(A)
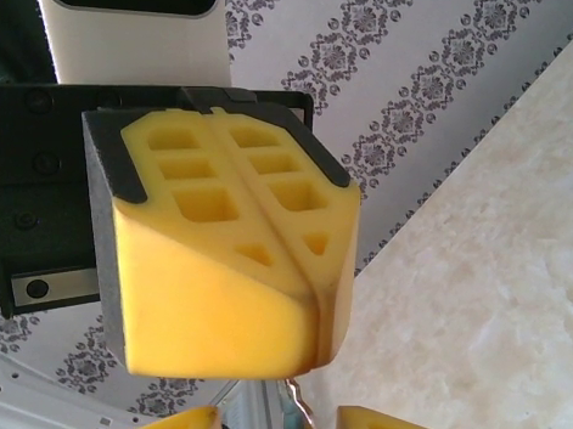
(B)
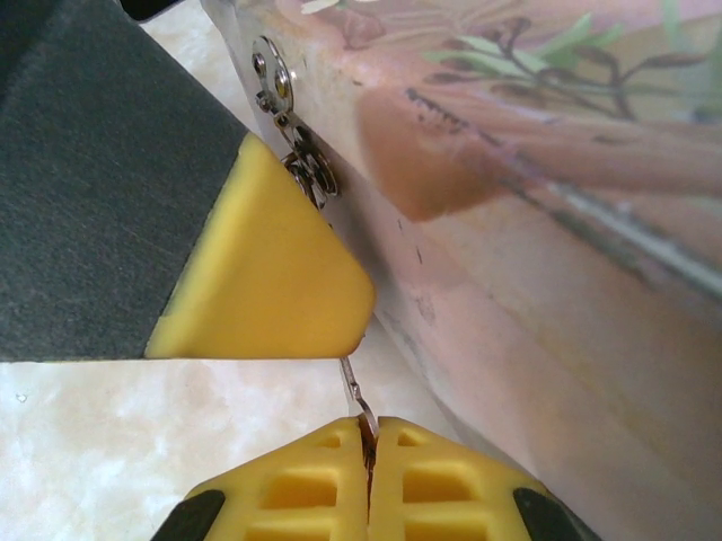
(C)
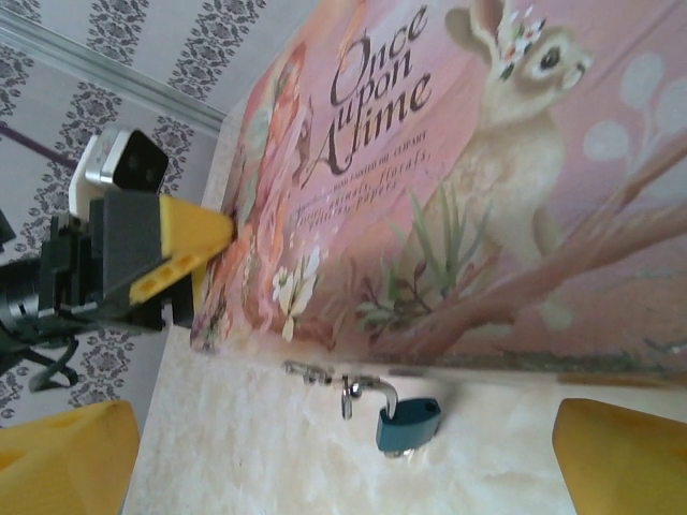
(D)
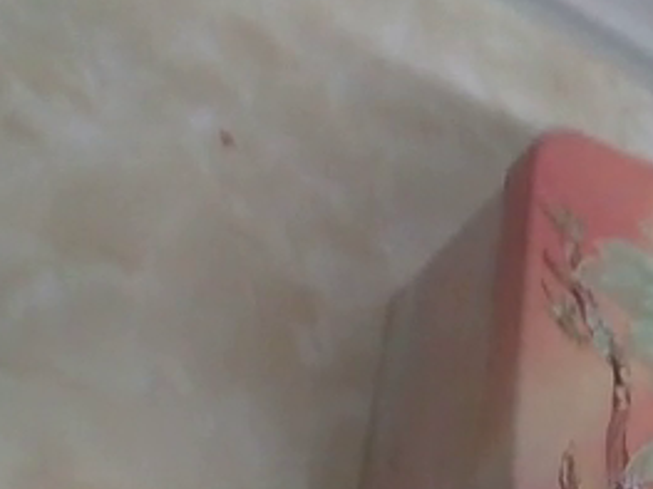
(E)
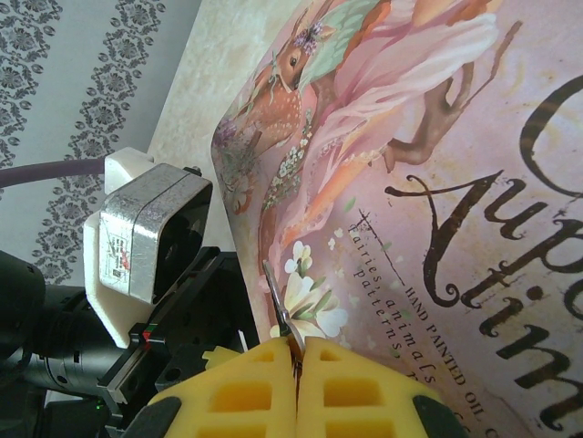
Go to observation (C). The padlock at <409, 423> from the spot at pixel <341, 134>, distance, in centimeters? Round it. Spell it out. eleven centimetres
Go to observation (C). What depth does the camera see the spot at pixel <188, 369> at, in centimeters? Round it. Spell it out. fifty-two centimetres
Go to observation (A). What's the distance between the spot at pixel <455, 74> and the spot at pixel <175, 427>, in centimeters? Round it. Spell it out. sixty-nine centimetres
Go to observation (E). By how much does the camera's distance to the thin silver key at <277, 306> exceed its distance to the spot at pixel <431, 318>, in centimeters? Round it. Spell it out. four centimetres
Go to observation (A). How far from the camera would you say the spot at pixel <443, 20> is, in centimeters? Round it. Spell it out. sixty-five centimetres
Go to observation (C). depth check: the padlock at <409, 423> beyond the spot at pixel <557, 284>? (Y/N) Y
